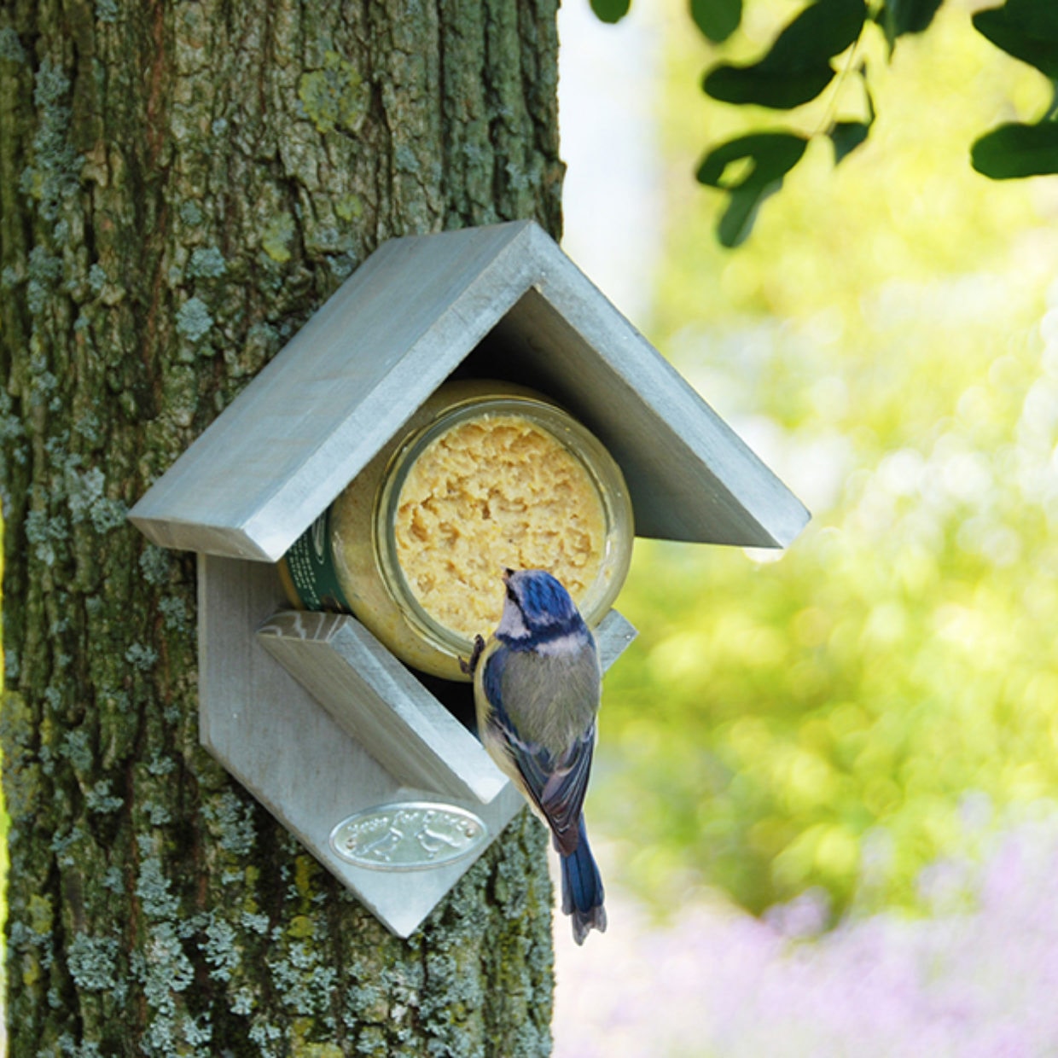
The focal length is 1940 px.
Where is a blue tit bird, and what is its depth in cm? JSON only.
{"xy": [546, 722], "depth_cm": 55.6}
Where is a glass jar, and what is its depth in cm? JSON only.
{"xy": [467, 524], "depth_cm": 56.6}
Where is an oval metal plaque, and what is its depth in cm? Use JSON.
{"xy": [409, 834], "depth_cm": 61.1}
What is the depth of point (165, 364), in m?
0.62
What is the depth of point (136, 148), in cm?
62.3
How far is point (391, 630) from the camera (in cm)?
56.7
